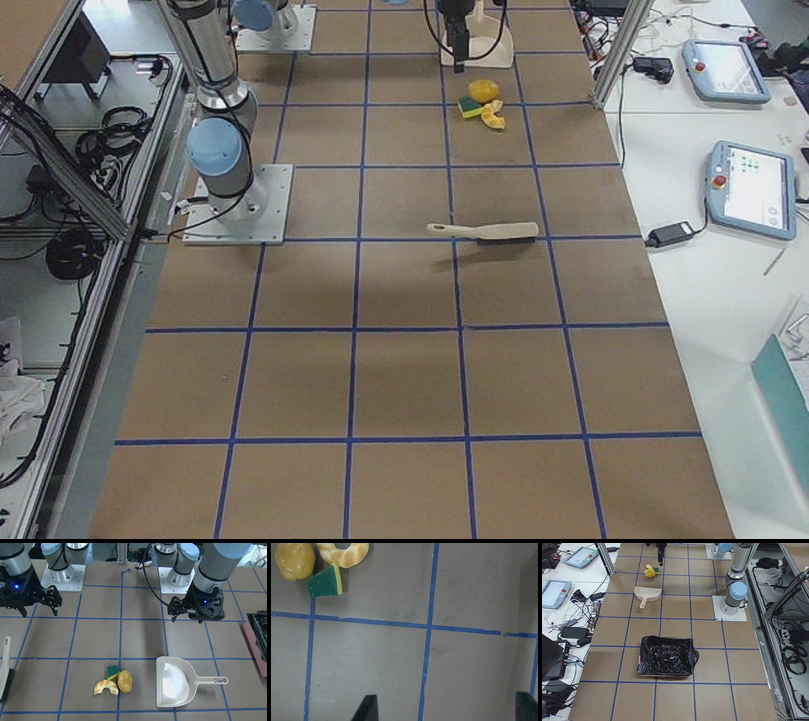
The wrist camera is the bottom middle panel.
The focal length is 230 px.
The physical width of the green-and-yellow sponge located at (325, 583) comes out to 2.5 inches.
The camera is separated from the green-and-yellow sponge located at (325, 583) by 17.2 inches.
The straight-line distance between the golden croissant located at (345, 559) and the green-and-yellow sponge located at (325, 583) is 2.3 inches.
